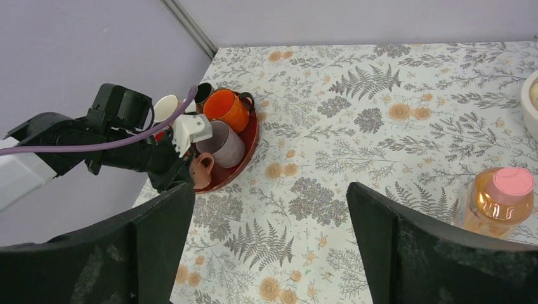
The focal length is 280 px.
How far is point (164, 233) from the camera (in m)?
0.110
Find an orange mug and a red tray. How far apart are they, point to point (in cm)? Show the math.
Orange mug: at (224, 109), depth ~ 67.0 cm
Red tray: at (223, 175), depth ~ 64.2 cm
Difference across the image ~ 16.0 cm
Depth difference = 67.0 - 64.2 = 2.8 cm
Total distance = sqrt(difference across the image**2 + depth difference**2) = sqrt(16.0**2 + 2.8**2) = 16.2 cm
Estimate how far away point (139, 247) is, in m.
0.090
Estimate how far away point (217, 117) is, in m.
0.630
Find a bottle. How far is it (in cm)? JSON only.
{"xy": [499, 204], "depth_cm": 27.3}
